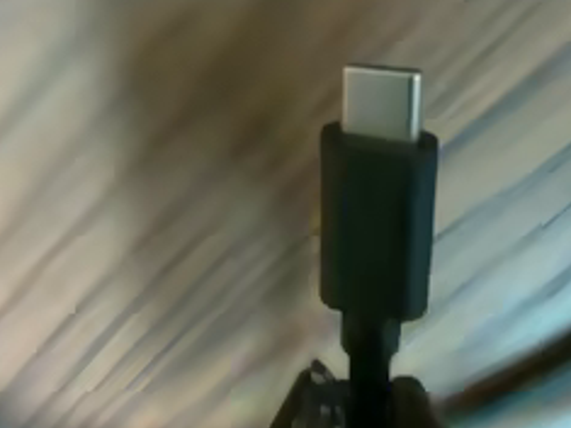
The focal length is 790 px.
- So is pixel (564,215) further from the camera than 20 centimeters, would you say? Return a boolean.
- false
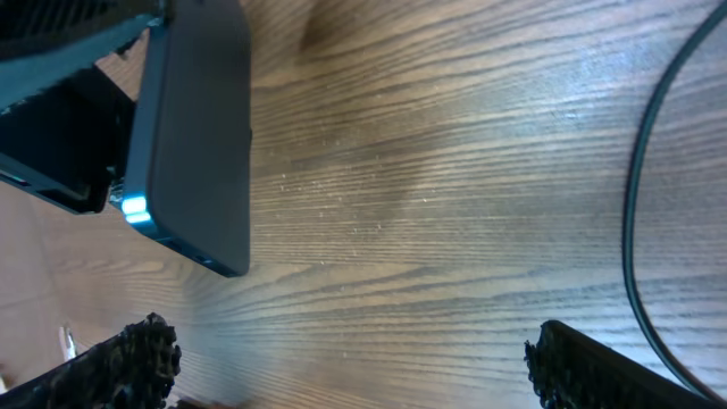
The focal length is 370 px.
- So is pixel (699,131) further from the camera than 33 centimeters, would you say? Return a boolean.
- false
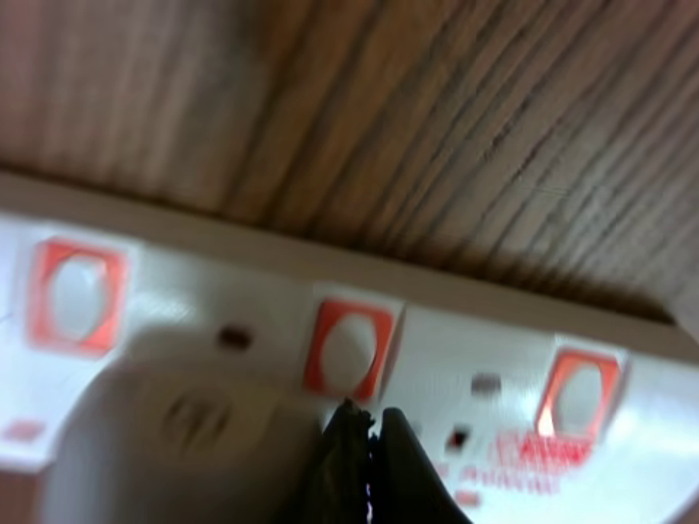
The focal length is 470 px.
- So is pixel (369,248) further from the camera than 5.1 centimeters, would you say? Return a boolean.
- true
